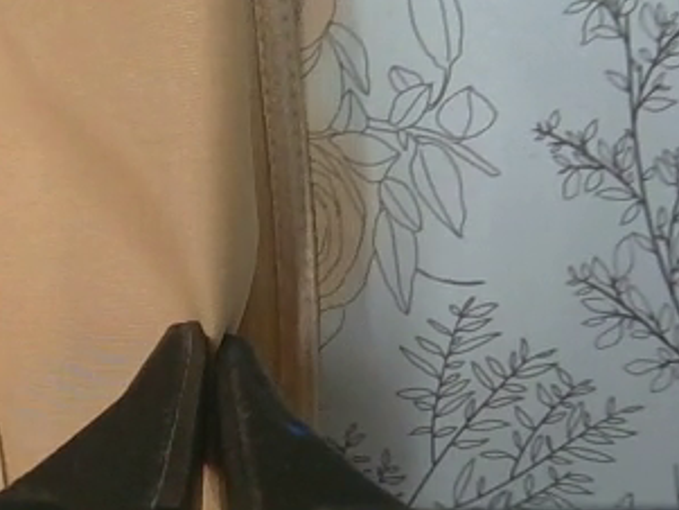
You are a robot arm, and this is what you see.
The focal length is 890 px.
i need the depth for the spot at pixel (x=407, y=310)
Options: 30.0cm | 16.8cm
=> 16.8cm
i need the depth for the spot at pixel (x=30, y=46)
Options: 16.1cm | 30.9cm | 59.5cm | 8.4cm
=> 16.1cm
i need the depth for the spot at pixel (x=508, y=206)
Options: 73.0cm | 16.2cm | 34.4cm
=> 16.2cm
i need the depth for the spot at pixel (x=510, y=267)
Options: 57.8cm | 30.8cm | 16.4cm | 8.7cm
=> 16.4cm
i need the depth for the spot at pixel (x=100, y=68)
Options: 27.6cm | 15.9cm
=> 15.9cm
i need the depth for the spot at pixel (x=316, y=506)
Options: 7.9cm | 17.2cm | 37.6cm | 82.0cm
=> 7.9cm
